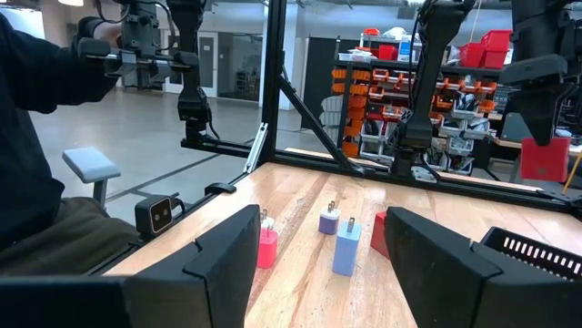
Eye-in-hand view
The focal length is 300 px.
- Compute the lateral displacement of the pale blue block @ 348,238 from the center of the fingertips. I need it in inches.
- 2.4 in to the right, approximately.
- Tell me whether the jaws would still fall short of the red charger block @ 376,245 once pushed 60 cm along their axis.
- No.
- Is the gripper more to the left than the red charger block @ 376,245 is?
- Yes.
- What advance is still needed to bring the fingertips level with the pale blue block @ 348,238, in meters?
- 0.222 m along the approach axis.
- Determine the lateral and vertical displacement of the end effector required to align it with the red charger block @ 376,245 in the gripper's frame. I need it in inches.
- Shift 4.7 in to the right and 8.5 in down.
